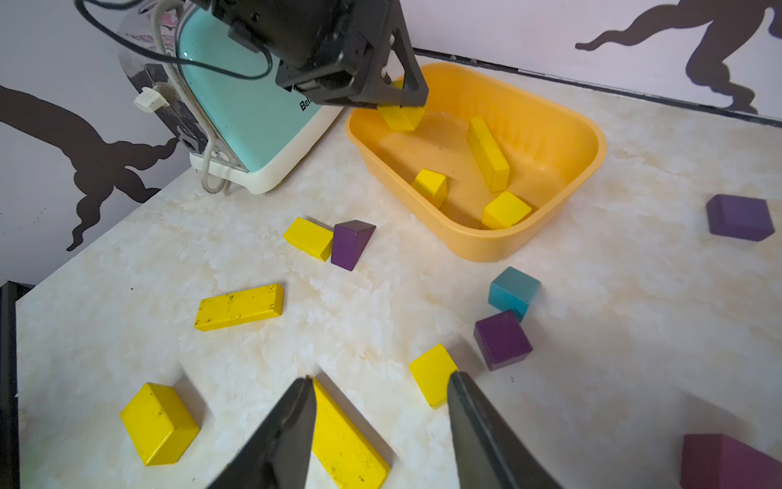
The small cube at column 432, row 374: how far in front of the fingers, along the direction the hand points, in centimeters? 7.2 cm
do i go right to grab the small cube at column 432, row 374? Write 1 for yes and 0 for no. 1
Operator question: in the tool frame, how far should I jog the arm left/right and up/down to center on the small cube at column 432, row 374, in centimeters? right 3.6 cm, down 8.4 cm
